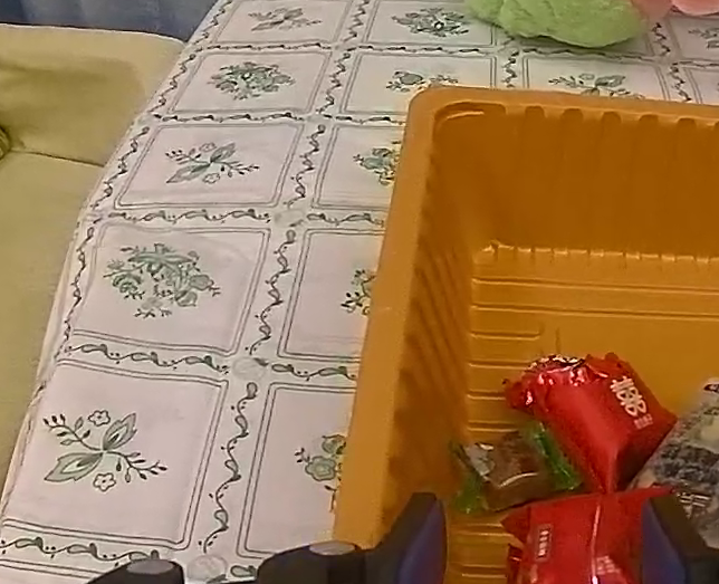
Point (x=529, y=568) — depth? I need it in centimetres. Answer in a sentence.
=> From where the picture was taken, point (x=529, y=568) is about 20.4 centimetres away.
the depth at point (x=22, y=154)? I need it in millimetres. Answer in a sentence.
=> The camera sees point (x=22, y=154) at a depth of 1079 millimetres.
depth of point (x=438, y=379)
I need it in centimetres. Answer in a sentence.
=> The range from the camera to point (x=438, y=379) is 26.9 centimetres.
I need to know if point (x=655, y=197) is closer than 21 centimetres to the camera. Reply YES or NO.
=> NO.
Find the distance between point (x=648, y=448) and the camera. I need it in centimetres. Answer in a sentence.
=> The distance between the lens and point (x=648, y=448) is 24.8 centimetres.
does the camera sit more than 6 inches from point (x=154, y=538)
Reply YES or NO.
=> YES.
